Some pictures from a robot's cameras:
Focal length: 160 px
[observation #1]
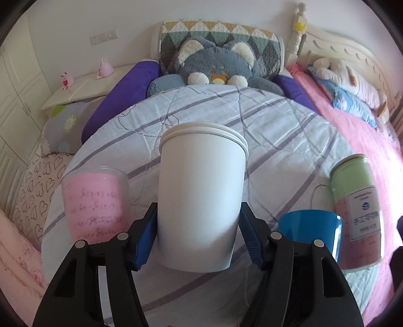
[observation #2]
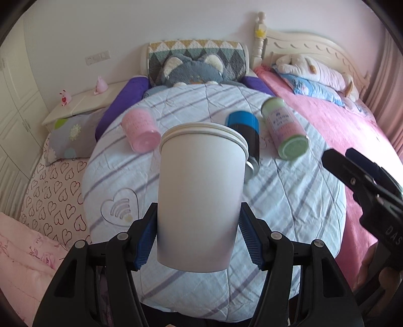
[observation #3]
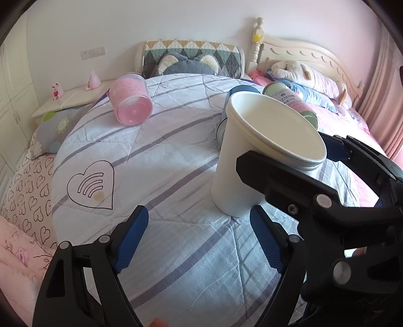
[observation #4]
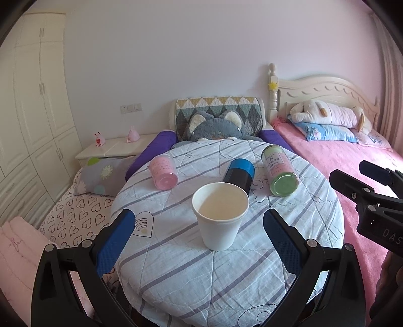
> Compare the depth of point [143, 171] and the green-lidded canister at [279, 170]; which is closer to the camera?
green-lidded canister at [279, 170]
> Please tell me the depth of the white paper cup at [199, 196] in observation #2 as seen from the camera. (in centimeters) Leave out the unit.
9.2
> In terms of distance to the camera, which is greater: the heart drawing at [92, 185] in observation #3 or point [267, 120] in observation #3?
heart drawing at [92, 185] in observation #3
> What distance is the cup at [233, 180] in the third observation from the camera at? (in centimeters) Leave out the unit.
10.0
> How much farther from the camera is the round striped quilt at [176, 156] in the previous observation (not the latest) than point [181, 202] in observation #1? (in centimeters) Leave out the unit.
8.4
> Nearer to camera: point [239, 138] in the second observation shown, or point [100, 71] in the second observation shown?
point [239, 138] in the second observation shown
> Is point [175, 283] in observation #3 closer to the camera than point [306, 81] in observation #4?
yes
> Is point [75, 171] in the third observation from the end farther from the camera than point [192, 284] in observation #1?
yes
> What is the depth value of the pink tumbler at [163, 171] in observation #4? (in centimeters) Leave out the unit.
33.6
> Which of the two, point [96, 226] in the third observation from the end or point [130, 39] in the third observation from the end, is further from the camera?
point [130, 39] in the third observation from the end
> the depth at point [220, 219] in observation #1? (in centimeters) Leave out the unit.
9.2
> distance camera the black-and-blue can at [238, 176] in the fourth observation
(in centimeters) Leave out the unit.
28.6
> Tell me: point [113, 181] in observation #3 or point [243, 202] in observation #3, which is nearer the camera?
point [243, 202] in observation #3
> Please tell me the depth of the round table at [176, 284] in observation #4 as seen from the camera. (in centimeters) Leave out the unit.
17.0
